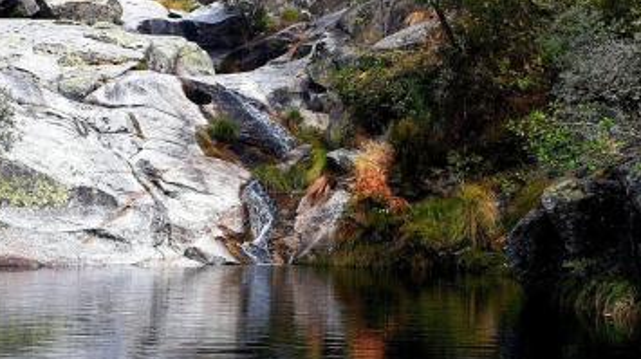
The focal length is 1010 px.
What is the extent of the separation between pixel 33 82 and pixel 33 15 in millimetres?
12905

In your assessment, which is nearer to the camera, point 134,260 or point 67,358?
point 67,358

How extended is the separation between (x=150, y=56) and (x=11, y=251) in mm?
18854

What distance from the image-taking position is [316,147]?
47269 mm

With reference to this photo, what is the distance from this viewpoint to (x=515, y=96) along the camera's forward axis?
120 feet

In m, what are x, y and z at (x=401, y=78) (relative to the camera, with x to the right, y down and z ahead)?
(3.32, -4.12, 41.49)

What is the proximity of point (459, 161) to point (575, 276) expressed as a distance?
1383 centimetres

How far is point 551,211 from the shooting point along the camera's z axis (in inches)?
884

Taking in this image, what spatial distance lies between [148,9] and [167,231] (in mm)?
27526

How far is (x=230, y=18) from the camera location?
64156 mm

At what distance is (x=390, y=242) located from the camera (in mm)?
38486

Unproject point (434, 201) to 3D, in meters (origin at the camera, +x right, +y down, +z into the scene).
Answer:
(4.20, 0.81, 37.27)

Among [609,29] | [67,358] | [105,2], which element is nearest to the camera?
[67,358]

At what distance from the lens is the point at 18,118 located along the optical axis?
140 ft

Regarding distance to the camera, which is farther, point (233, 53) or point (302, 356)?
point (233, 53)

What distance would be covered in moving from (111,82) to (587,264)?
32.1m

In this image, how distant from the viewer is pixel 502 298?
2429 cm

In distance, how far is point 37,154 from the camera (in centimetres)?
4084

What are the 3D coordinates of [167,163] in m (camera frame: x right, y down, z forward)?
(-6.82, -0.71, 44.72)

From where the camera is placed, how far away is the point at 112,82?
4887cm

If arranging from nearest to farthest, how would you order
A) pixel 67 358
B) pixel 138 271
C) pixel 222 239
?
pixel 67 358, pixel 138 271, pixel 222 239

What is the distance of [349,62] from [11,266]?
64.2ft

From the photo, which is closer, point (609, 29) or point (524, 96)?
point (609, 29)
